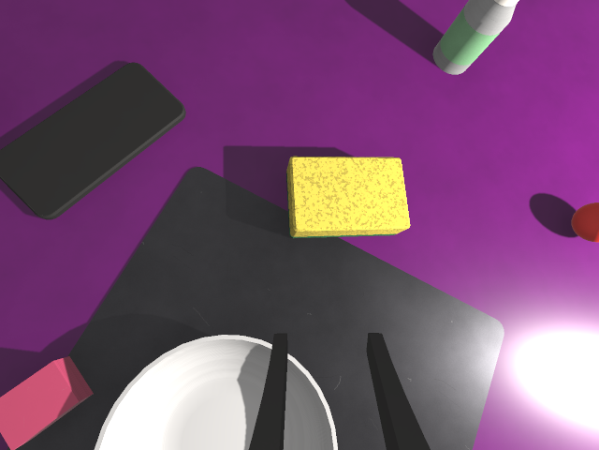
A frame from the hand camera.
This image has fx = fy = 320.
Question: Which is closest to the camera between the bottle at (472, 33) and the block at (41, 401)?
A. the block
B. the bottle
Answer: A

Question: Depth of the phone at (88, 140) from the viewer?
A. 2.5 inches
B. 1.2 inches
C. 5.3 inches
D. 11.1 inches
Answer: D

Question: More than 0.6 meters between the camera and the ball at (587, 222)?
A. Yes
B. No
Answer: B

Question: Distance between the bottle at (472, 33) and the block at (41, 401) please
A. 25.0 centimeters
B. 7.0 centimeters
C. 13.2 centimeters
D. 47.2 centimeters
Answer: D

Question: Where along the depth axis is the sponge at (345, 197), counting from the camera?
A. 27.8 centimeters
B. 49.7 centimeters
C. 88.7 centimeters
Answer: A

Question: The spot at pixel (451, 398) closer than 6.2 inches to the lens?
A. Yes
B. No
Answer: B

